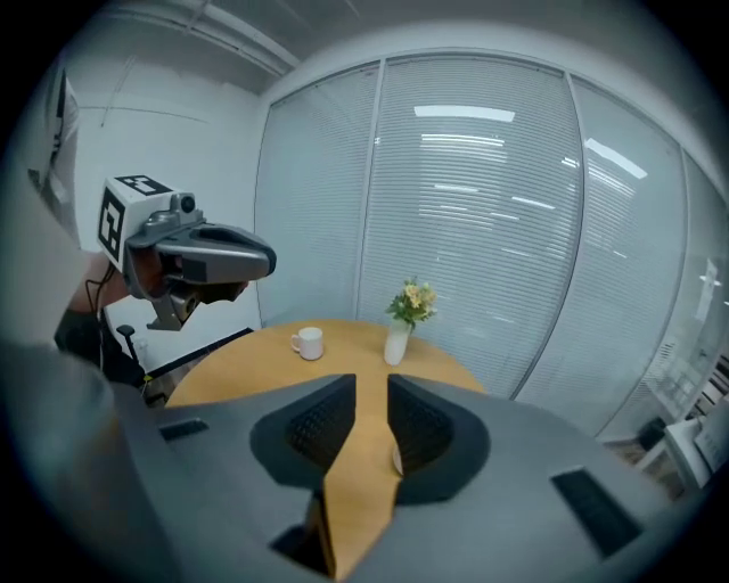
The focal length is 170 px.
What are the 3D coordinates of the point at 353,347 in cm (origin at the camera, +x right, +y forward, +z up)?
(-7.1, 67.5, -23.0)

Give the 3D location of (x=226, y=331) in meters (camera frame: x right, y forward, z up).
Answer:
(-1.434, 1.380, -0.403)

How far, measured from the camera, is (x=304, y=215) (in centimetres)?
104.6

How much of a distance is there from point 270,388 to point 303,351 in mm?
167

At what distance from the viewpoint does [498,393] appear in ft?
2.606

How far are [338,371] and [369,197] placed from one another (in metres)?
0.838

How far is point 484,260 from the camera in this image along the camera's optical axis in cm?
69.6

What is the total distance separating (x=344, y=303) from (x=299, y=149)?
112.3 centimetres

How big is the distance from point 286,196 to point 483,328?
1496 millimetres

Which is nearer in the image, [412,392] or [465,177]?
[412,392]

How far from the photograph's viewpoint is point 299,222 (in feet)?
3.535

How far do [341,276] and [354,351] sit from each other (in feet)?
1.702

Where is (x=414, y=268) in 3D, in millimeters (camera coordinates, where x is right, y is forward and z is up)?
(217, 848, 117)

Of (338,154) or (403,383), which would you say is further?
(338,154)

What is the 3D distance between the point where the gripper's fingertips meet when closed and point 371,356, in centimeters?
56.4

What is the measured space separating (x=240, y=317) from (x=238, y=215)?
962 millimetres

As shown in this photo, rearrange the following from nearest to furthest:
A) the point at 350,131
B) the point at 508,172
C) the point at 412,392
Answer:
the point at 412,392 → the point at 508,172 → the point at 350,131

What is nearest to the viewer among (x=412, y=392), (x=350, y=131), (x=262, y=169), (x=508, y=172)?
(x=412, y=392)

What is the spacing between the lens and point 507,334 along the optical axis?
713 mm

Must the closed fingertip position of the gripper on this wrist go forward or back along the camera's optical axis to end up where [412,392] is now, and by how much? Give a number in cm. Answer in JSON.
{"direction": "back", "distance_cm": 2.5}

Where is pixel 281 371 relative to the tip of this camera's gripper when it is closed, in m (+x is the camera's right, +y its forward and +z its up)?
(-0.283, 0.386, -0.209)

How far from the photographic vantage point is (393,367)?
0.589 metres

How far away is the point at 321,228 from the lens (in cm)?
101.2

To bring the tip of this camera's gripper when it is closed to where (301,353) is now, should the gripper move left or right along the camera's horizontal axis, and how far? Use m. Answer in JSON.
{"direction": "left", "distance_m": 0.242}

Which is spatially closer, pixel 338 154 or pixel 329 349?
pixel 329 349

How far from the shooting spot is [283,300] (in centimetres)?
133.7

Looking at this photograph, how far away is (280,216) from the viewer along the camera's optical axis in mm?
1141
